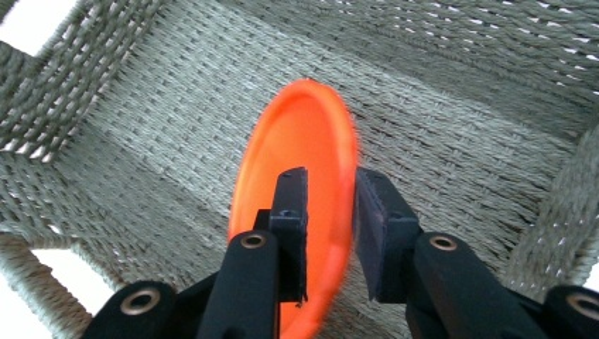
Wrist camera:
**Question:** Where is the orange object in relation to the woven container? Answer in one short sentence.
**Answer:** The orange object is in the woven container.

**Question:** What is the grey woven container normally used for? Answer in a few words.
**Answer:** Storing or carrying things

**Question:** For the spot at pixel (199, 149) and the basket floor seen at (458, 106), which is farther from the camera?
**Answer:** the spot at pixel (199, 149)

**Question:** Find the depth of the spot at pixel (370, 322).
**Answer:** approximately 8.0 inches

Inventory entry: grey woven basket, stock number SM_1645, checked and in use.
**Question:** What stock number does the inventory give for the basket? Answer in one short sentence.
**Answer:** The basket's stock number is SM_1645.

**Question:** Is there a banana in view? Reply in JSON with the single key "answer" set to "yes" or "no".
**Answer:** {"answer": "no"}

